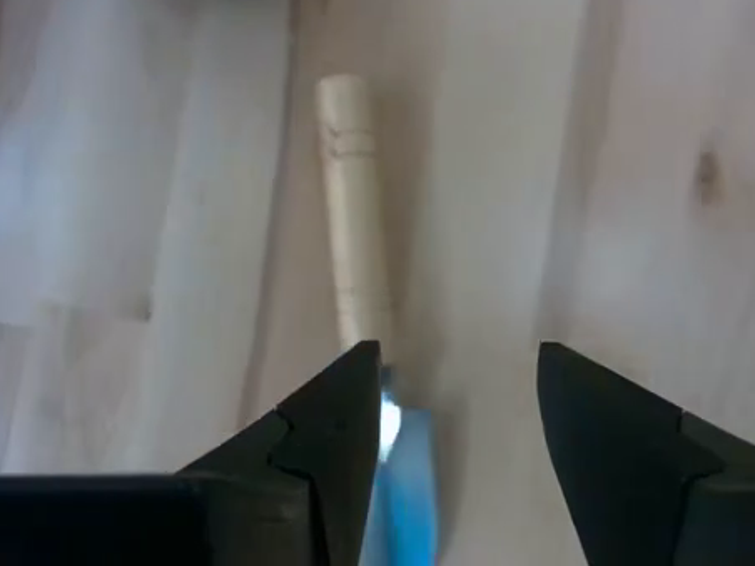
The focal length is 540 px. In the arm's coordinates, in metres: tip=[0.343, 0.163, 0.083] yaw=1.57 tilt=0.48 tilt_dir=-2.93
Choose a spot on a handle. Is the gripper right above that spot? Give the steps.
Handle: pixel (346, 121)
Going straight down, the gripper lands at: (467, 353)
Offset right in the image: about -0.037 m
Offset up in the image: about 0.074 m
Image right, in the arm's axes = (cos(yaw), sin(yaw)) = (cos(1.57), sin(1.57)) = (0.001, 1.000)
Image up, in the arm's axes = (-sin(yaw), cos(yaw)) = (-1.000, 0.001)
Move = offset right * image right + offset up * image up = -0.037 * (0.001, 1.000) + 0.074 * (-1.000, 0.001) = (-0.074, -0.037) m
Goal = tip + move = (0.343, 0.163) + (-0.074, -0.037) = (0.269, 0.126) m
Length of the move = sqrt((-0.074)^2 + (-0.037)^2) = 0.083 m
Lined up (within 0.02 m)? 0.083 >= 0.02, so no
